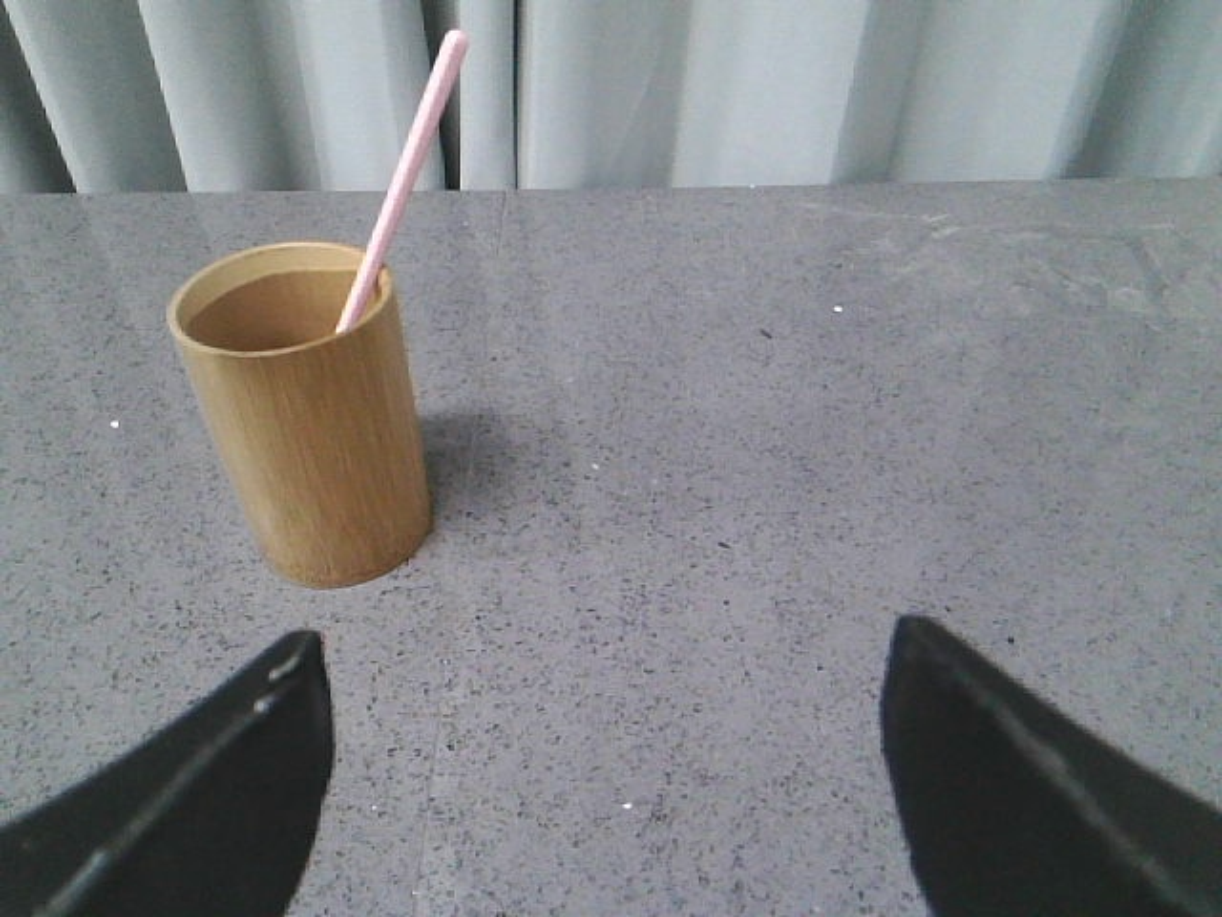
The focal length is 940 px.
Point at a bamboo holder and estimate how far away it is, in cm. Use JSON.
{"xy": [306, 411], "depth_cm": 34.6}
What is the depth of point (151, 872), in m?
0.073
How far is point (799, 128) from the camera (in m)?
0.688
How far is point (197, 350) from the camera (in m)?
0.331
